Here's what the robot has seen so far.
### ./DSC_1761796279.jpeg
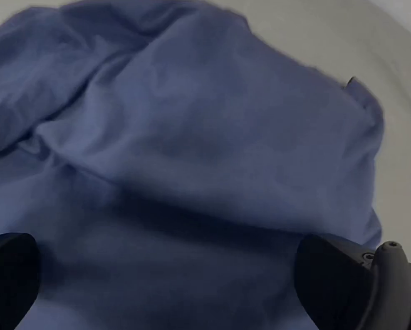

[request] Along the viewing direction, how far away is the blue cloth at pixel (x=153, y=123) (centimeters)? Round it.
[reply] 12 centimetres
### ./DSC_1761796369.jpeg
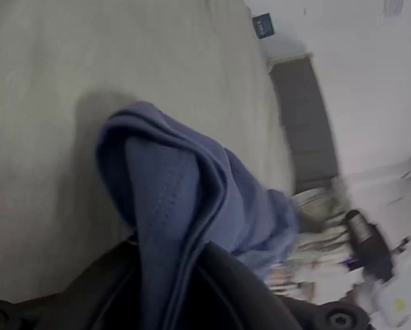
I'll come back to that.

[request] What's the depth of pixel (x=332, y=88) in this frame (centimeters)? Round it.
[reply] 170 centimetres
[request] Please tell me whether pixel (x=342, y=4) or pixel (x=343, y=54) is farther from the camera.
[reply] Pixel (x=343, y=54)
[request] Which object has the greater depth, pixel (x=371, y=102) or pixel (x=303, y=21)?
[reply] Pixel (x=371, y=102)
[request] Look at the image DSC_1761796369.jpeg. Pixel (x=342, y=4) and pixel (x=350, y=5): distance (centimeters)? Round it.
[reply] 5 centimetres
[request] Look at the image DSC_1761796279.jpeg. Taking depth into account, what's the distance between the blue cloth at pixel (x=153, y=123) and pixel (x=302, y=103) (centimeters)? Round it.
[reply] 9 centimetres
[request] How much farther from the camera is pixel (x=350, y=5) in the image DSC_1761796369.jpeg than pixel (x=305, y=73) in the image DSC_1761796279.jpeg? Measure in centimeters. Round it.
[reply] 82 centimetres
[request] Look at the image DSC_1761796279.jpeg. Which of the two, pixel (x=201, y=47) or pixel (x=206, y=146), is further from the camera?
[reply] Pixel (x=201, y=47)
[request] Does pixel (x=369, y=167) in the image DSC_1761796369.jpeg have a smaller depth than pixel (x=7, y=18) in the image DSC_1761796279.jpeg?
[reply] No
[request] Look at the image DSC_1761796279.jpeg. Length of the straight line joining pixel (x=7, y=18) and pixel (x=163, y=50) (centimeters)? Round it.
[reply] 19 centimetres
